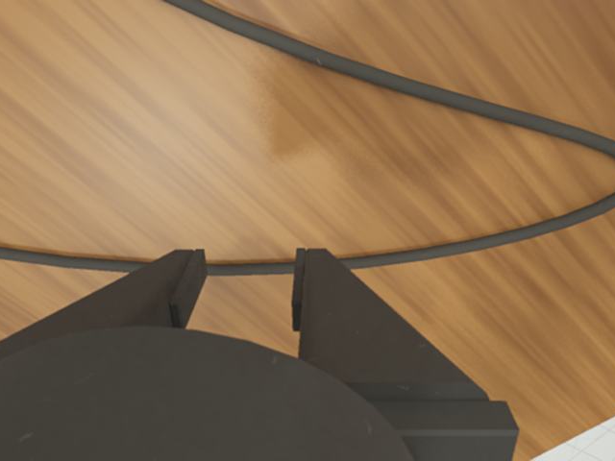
Prompt: For this image, is the spot at pixel (109, 271) less than 30cm away from the camera? Answer yes or no.
Response: yes

Prompt: Where along the depth axis is the spot at pixel (69, 182), counting from the camera in cm? Roughly is fine.
Response: approximately 17cm

Prompt: Which of the spot at pixel (344, 169) and the spot at pixel (612, 391) is at the front, depth-wise?
Response: the spot at pixel (344, 169)

Prompt: Check whether the distance from the camera to the spot at pixel (573, 303) exceeds 27cm. Answer yes or no.
Response: no

Prompt: Depth of the spot at pixel (13, 139) from the viewer in cm? Roughly is fine.
Response: approximately 17cm

Prompt: Distance of the spot at pixel (422, 60) from the lens in cm? Roughly is fine.
Response: approximately 15cm

